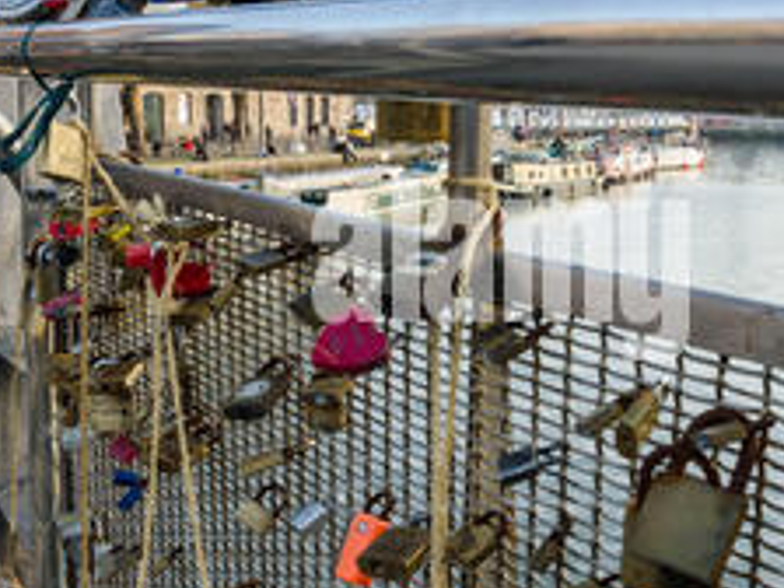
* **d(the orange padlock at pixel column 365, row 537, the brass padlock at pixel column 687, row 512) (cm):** 30
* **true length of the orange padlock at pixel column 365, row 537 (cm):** 6
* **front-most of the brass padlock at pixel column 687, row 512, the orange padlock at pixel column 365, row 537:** brass padlock
